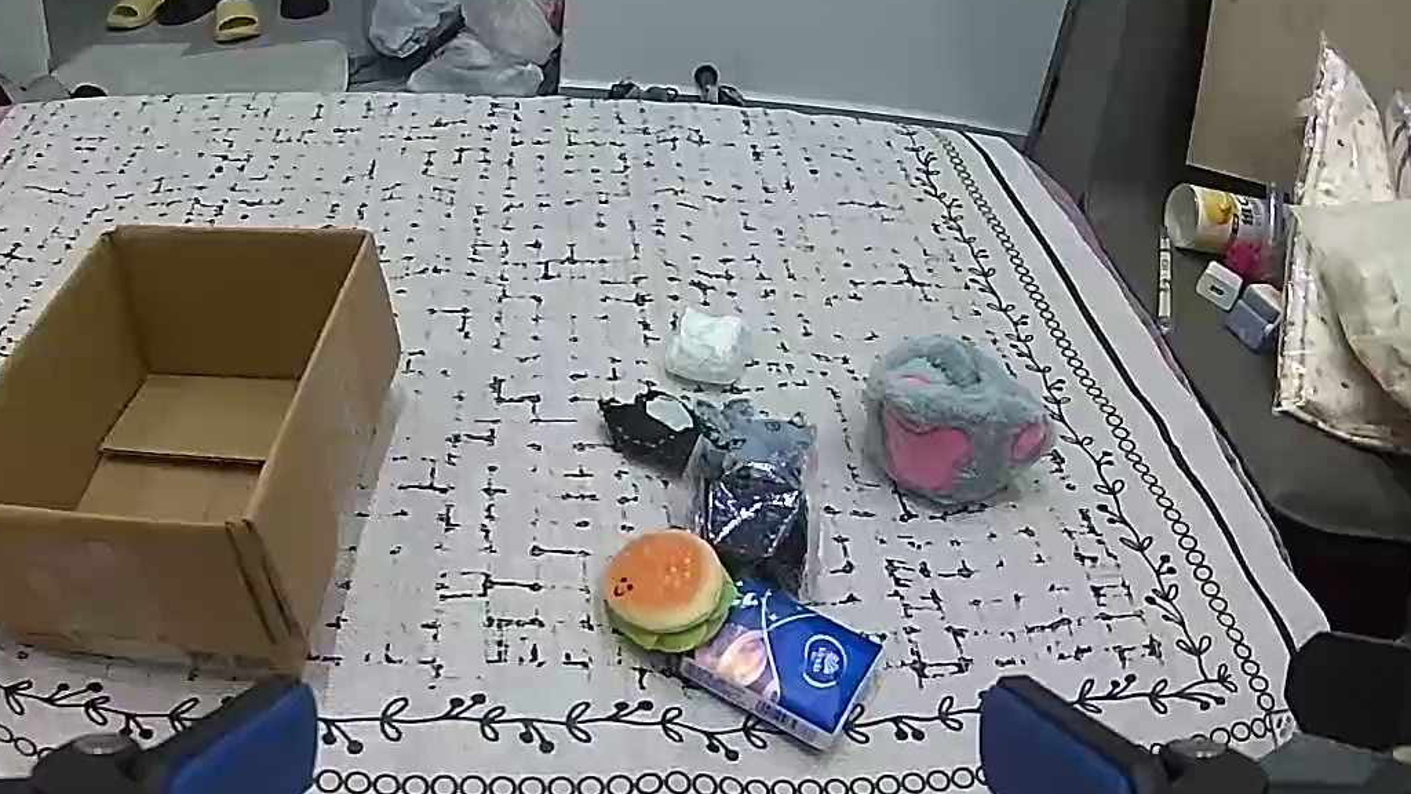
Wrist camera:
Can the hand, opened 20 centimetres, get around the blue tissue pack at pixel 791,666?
Yes
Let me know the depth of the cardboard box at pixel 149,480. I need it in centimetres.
47
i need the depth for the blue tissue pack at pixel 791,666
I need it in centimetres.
42
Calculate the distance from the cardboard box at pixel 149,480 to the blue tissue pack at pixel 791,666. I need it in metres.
0.32
